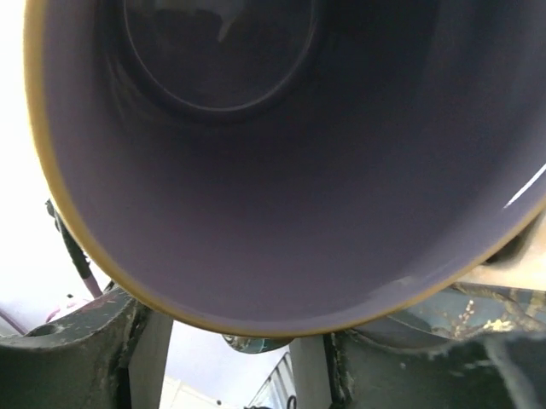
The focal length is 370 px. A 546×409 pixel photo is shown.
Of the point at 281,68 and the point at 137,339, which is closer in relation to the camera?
the point at 137,339

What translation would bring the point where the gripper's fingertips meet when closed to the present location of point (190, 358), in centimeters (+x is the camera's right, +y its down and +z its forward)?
(-16.9, 32.6, 66.7)

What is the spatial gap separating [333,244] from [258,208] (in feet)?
0.089

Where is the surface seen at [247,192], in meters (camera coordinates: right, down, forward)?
(-0.008, -0.004, 0.117)

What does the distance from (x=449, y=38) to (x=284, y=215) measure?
0.065m

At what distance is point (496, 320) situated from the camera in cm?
46.5

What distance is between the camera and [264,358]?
2.819 feet

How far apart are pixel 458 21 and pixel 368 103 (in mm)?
33

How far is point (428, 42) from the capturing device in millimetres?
109

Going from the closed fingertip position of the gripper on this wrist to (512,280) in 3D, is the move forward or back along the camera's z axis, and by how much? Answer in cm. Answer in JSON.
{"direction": "forward", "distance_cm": 33.7}

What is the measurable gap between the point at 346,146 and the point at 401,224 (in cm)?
3.9

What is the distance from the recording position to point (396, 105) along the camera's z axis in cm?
11.7

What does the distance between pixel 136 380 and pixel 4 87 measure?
86.2 cm

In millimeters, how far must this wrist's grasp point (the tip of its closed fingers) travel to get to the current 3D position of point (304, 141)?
55

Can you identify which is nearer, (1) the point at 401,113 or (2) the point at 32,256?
(1) the point at 401,113

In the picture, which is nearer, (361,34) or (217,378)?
(361,34)

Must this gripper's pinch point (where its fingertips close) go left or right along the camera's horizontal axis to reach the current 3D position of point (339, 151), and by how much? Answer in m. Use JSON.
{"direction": "right", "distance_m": 0.040}

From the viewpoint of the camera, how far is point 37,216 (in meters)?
0.743

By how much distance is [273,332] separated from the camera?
0.071 m

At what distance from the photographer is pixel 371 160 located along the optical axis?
0.377 ft

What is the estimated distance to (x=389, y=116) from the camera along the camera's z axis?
11.8cm

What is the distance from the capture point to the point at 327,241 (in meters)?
0.098

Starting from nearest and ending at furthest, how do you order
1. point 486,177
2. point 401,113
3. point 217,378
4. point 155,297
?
point 155,297 < point 486,177 < point 401,113 < point 217,378

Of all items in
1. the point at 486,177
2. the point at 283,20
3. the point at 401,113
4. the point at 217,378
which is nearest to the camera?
the point at 486,177

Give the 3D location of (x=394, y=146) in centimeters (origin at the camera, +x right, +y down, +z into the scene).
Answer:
(3.6, -1.7, 11.3)

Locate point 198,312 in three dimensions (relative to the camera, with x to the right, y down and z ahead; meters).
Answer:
(-0.014, 0.020, 0.068)

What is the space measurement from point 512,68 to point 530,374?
0.078 metres
